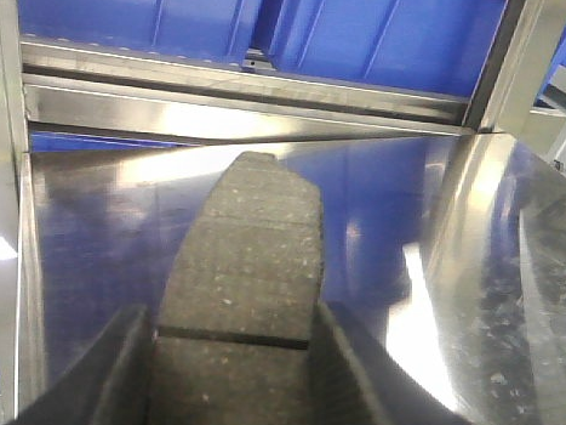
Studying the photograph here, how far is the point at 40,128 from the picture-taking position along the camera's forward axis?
61.0 cm

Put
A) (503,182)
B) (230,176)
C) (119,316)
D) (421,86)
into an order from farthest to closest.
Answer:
(421,86), (503,182), (230,176), (119,316)

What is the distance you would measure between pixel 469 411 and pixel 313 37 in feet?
1.62

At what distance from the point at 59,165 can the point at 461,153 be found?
46.9cm

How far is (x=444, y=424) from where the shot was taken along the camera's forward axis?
0.08m

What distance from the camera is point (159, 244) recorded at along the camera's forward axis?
0.51 m

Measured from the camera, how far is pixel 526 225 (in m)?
0.64

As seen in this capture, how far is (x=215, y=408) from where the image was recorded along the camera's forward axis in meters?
0.10

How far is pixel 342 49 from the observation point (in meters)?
0.78

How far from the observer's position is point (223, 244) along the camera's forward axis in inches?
4.93

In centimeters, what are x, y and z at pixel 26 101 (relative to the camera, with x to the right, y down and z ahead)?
(-25.7, -11.1, 58.0)

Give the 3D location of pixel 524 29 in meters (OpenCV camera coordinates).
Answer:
(0.285, -0.218, 0.736)

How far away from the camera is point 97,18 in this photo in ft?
2.25

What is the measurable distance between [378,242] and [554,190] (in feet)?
0.86

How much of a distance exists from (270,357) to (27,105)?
1.825ft

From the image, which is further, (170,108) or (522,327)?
(170,108)

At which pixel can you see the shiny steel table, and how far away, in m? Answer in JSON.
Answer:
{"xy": [491, 294], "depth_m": 0.530}

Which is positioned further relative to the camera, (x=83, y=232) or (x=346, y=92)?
(x=346, y=92)
